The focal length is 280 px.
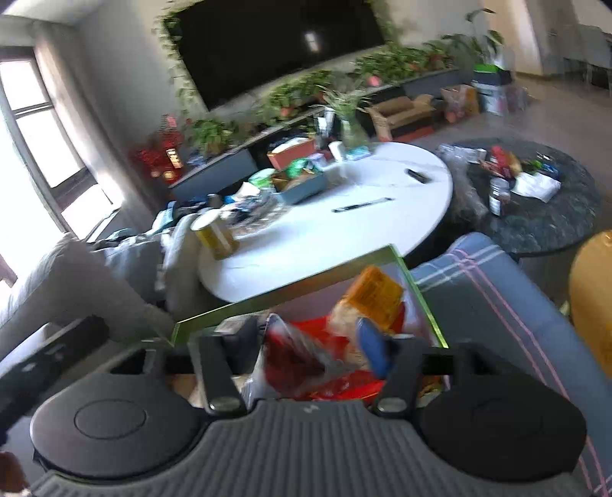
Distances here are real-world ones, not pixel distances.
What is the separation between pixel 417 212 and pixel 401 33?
2.18 metres

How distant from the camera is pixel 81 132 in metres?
1.29

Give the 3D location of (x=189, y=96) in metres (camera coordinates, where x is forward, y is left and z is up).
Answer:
(1.701, 0.873, 1.155)

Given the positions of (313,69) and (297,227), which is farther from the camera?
(313,69)

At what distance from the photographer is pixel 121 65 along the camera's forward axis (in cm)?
140.6

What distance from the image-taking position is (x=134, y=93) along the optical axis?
1.56 meters

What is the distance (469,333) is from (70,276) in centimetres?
50.4

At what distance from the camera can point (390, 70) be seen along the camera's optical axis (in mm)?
1752

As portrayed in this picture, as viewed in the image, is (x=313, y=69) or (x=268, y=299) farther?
(x=313, y=69)

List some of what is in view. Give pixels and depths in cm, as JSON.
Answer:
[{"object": "white table", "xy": [344, 237], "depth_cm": 57.9}, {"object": "orange packet", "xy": [376, 296], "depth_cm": 22.7}, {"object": "dark round table", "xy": [542, 217], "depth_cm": 48.5}, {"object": "plaid cushion", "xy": [497, 298], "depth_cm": 23.9}]

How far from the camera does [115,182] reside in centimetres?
155.9

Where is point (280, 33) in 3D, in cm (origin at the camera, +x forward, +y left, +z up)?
(159.0, 20.9, 161.4)

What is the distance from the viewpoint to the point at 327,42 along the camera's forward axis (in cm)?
169.3

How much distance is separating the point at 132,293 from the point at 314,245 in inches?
14.81

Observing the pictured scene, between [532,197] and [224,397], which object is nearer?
[224,397]

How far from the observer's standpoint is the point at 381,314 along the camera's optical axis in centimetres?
21.4

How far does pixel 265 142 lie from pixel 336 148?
3.850 feet

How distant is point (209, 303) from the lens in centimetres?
66.9
